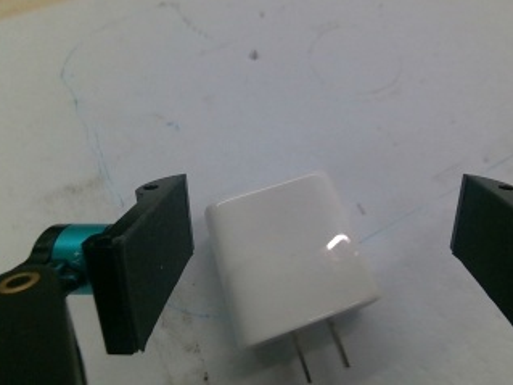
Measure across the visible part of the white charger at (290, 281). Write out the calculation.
Real span ≈ 4.7 cm
Endpoints: (225, 302), (363, 258)
Apparent span = √((363 - 225)² + (302 - 258)²) = 145 px
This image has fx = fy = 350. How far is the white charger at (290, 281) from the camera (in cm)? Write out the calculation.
Distance from the camera = focal length × real span / apparent span = 350 × 4.7 / 145 = 11.3 cm
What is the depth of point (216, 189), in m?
0.153
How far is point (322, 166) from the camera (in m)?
0.159
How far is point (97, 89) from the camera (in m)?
0.177
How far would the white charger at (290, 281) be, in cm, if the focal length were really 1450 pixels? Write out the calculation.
Distance from the camera = focal length × real span / apparent span = 1450 × 4.7 / 145 = 47.0 cm
